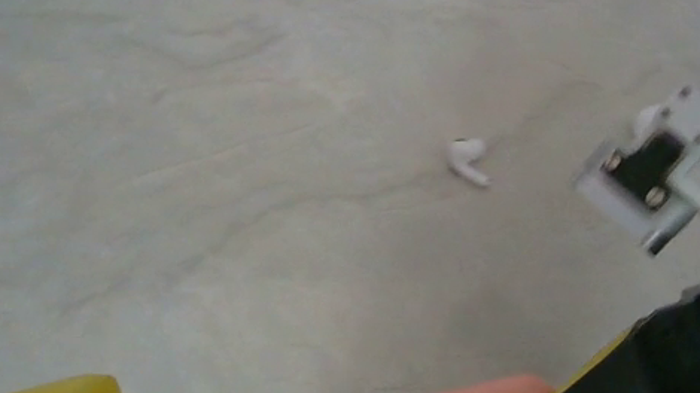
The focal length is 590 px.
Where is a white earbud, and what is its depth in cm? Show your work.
Position in the image: (463, 152)
Opposite edges: (468, 139), (468, 180)
Span in pixels = 180 − 139 = 41 px
Real span ≈ 2.5 cm
Distance = focal length × real span / span in pixels = 590 × 2.5 / 41 = 36.0 cm
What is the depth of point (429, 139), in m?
0.358
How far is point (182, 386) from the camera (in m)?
0.280
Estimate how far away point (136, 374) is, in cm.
27.9
